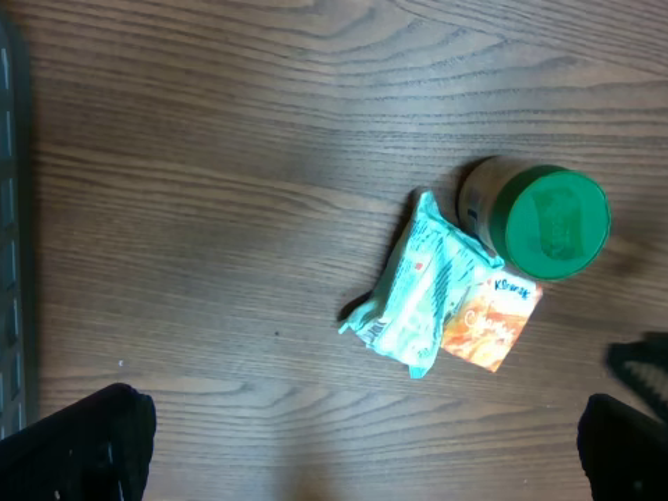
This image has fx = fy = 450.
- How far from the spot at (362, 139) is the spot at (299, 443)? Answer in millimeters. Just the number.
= 253
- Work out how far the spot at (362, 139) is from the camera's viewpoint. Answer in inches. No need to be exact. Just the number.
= 12
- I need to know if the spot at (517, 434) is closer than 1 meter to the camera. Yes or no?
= yes
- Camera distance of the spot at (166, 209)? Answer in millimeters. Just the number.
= 318
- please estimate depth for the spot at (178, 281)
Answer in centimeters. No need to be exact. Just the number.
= 33
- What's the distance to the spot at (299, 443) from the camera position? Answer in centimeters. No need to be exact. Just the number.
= 38
